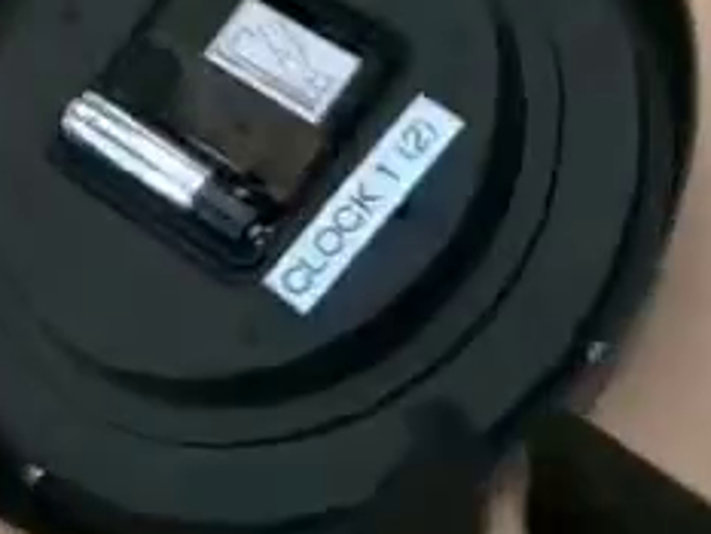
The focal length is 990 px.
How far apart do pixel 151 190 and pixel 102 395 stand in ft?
0.154

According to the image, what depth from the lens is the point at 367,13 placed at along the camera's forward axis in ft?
0.736

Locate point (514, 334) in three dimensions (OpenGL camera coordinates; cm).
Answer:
(3.3, -1.4, -20.4)

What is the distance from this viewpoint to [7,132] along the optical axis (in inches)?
9.72

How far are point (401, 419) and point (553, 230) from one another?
5.1cm

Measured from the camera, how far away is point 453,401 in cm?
20.4

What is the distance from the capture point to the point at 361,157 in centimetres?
21.5

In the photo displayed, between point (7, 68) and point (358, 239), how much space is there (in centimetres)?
10.9

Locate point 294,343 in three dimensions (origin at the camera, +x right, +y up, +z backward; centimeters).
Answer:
(-1.2, -1.6, -20.6)

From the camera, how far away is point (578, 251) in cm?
20.5

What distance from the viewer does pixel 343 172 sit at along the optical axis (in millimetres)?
215

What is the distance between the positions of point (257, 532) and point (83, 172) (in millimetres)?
91

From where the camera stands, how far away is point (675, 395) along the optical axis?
0.665ft

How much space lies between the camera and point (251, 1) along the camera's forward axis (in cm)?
23.3

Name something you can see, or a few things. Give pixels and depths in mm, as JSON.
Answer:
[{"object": "clock", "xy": [273, 190], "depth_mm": 216}, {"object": "battery", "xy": [157, 157], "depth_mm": 226}]
